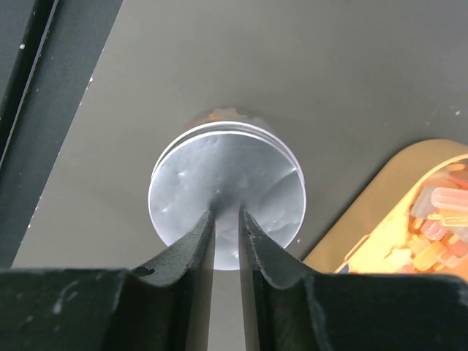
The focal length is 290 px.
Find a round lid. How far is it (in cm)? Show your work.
Pixel: (220, 171)
Edge pixels: (148, 200), (305, 200)
Size in the image = 305 - 148 = 157 px
Actual size ≈ 8.0 cm
Depth = focal length × actual size / size in the image = 290 × 8.0 / 157 = 14.8 cm
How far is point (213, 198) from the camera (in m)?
0.146
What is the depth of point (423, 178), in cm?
17.1
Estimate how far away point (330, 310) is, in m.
0.032
